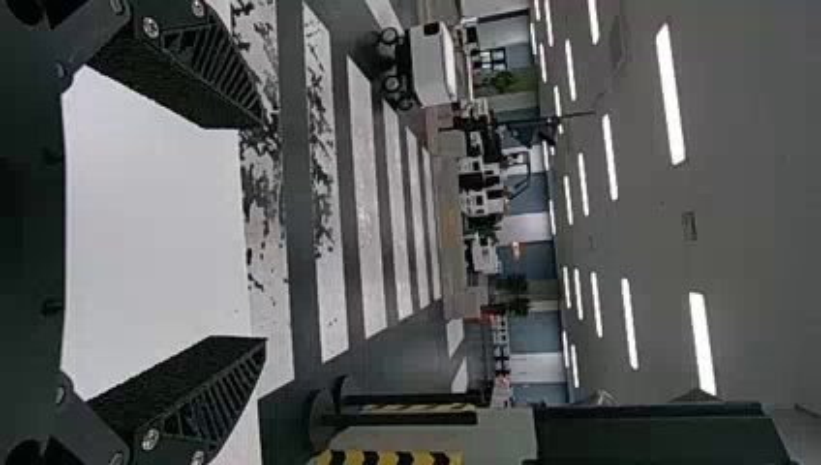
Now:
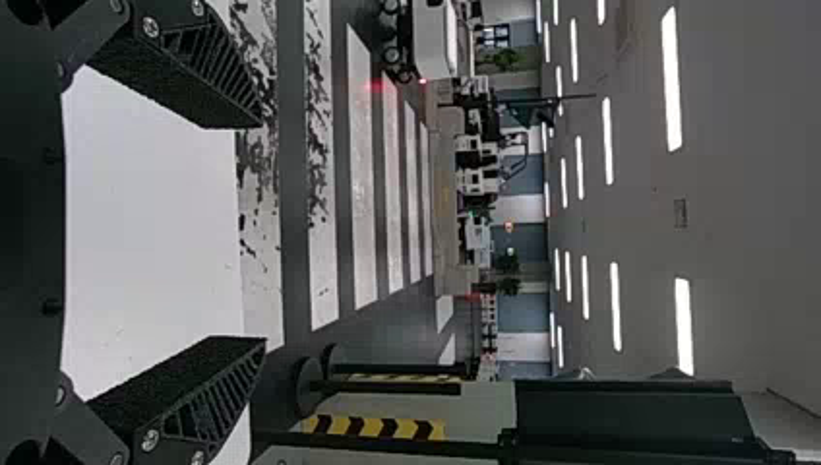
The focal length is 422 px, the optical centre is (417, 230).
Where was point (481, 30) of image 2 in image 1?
[477, 54]
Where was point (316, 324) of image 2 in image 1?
[326, 355]
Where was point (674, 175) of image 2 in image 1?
[680, 187]
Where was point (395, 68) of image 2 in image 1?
[396, 96]
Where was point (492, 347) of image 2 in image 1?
[505, 369]
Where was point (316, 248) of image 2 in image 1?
[324, 279]
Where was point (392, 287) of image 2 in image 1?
[401, 314]
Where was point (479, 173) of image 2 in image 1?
[483, 194]
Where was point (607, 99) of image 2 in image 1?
[606, 115]
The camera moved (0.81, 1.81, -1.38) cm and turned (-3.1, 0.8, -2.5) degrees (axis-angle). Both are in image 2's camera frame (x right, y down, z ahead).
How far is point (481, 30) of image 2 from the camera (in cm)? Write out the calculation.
Match in image 1: (477, 54)
Lens distortion: small
Corrected for the turn = (477, 54) rotated by (3.1, -0.8, 2.5) degrees = (481, 30)
Parallax in x = 481 − 481 = 0 px, too small to triangulate
Estimated depth ≈ 1034.3 cm
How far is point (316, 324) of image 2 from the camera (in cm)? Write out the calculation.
Match in image 1: (326, 355)
Lens distortion: small
Corrected for the turn = (326, 355) rotated by (3.1, -0.8, 2.5) degrees = (316, 327)
Parallax in y = 327 − 324 = 3 px, too small to triangulate
Estimated depth ≈ 257.6 cm
